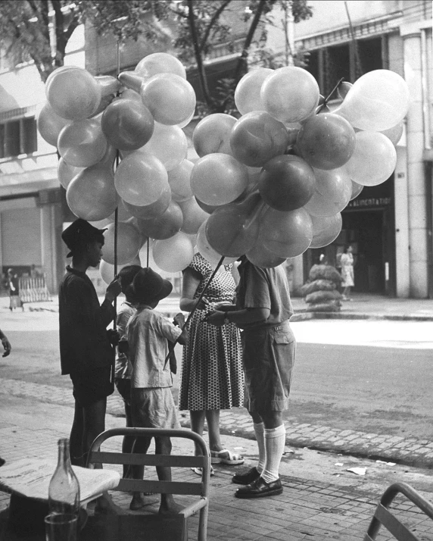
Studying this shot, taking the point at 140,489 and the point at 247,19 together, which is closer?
the point at 140,489

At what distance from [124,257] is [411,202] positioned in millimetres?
18449

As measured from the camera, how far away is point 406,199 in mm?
21906

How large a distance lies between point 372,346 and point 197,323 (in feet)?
23.8

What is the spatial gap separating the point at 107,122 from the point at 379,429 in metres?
4.44

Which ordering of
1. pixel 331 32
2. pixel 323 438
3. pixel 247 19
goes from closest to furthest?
pixel 323 438
pixel 247 19
pixel 331 32

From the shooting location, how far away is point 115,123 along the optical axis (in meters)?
3.83

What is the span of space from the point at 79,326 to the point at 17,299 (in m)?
20.5

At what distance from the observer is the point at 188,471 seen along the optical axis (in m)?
5.61

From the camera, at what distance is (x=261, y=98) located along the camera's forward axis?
3.85m

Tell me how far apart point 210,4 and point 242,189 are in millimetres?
9352

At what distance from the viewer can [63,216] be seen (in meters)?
11.6

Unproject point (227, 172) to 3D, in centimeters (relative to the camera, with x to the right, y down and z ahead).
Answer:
(6, -52, 377)

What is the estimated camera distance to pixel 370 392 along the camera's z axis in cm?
856

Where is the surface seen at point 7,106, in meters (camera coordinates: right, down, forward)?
(-8.57, -6.71, 29.25)

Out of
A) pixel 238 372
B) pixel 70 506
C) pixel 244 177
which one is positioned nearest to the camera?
pixel 70 506

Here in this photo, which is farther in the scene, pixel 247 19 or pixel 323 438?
pixel 247 19

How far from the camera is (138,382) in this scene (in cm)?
462

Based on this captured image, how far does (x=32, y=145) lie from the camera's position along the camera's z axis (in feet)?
95.0

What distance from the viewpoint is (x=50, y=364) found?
11.9 metres

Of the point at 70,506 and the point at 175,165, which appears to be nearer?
the point at 70,506

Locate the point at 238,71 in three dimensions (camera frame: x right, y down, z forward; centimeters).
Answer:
(36, -322, 1156)

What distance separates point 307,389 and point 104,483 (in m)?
6.62
